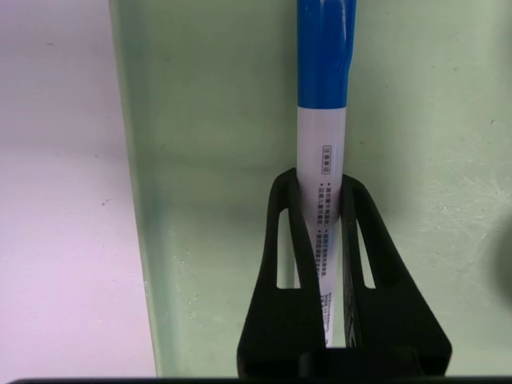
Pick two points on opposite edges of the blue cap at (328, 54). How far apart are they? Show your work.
Real size ≈ 1.9 cm
Edges: (297, 54), (351, 54)
Apparent size = 351 − 297 = 54 px
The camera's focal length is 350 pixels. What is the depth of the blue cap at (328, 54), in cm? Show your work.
Depth = focal length × real size ÷ apparent size = 350 × 1.9 ÷ 54 = 12.3 cm
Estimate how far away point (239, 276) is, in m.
0.151
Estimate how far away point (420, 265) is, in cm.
14.2
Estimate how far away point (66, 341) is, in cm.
17.6
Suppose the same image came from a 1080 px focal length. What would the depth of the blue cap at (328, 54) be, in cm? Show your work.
Depth = focal length × real size ÷ apparent size = 1080 × 1.9 ÷ 54 = 38.0 cm
